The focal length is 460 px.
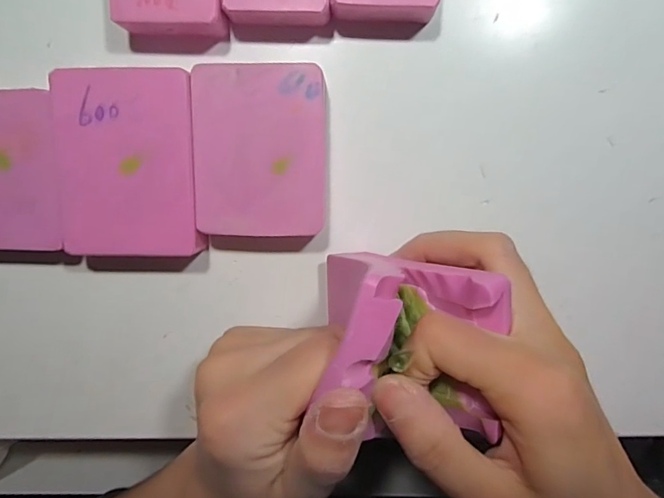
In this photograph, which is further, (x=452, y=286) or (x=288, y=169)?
(x=288, y=169)

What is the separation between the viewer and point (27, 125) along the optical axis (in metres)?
0.191

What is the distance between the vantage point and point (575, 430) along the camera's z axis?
13.9 centimetres

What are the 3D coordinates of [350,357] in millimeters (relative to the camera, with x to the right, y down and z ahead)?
(6, 33, 138)

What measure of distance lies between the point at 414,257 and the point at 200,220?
9.2 centimetres

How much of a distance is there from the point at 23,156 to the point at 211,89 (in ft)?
0.279

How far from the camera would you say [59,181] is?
0.194 m

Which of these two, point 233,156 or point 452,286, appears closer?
point 452,286

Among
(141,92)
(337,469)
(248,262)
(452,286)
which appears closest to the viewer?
(337,469)

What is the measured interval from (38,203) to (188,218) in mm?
65

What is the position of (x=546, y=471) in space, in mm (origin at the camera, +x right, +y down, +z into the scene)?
(65, 67, 139)

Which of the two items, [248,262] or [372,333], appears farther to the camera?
[248,262]

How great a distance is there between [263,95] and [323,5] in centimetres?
4.3

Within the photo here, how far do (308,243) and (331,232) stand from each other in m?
0.012

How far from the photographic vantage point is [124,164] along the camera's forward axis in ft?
0.630

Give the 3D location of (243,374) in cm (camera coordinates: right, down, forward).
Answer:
(-2.9, 4.2, 15.4)

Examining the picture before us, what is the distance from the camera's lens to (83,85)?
187 mm

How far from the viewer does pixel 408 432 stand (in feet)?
0.473

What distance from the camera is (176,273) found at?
0.221 m

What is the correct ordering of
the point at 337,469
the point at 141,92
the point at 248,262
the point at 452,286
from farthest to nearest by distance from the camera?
the point at 248,262 → the point at 141,92 → the point at 452,286 → the point at 337,469

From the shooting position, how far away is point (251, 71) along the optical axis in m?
0.187

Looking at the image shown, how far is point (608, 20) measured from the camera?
195mm

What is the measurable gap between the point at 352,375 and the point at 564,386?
0.210ft
